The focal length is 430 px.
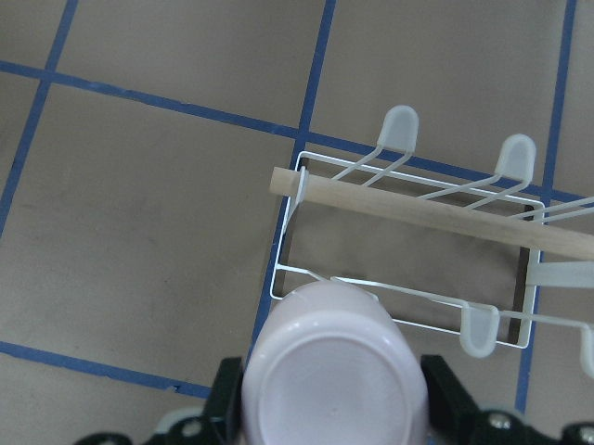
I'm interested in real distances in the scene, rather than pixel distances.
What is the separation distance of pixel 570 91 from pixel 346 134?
0.227 m

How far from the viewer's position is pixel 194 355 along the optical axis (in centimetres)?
36.7

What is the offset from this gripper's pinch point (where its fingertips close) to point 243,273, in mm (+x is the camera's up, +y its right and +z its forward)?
(13, -60, 218)

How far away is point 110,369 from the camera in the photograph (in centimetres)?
36.1

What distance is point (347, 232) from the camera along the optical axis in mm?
388

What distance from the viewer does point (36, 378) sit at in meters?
0.357

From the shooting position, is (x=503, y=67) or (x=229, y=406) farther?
(x=503, y=67)

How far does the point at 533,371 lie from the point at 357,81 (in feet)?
1.011

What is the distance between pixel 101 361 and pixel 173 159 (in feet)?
0.599

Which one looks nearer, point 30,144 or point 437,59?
point 30,144

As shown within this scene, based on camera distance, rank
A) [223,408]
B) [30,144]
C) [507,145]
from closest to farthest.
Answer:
[223,408] → [507,145] → [30,144]

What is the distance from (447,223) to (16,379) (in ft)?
1.191

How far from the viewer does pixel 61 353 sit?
36.1 centimetres

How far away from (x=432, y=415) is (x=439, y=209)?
0.115 metres

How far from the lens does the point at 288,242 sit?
1.256 ft

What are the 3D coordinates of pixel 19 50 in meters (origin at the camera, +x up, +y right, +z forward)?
(0.158, -0.255, 0.392)

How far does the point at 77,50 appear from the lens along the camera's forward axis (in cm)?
39.5

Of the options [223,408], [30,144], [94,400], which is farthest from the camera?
[30,144]

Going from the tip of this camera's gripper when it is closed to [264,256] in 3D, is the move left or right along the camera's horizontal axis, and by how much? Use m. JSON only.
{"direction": "left", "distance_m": 0.043}

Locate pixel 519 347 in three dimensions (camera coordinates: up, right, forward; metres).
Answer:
(-0.110, 0.194, 0.380)

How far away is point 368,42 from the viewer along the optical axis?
1.360 feet

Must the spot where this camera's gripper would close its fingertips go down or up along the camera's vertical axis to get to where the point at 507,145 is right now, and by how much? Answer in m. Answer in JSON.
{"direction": "up", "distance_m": 0.101}

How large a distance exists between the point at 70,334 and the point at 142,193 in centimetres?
13.3

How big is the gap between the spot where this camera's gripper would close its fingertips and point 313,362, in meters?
0.033

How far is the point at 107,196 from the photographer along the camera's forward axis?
0.380m

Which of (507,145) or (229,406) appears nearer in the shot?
(229,406)

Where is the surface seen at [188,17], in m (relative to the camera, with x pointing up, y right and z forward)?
(0.194, -0.104, 0.406)
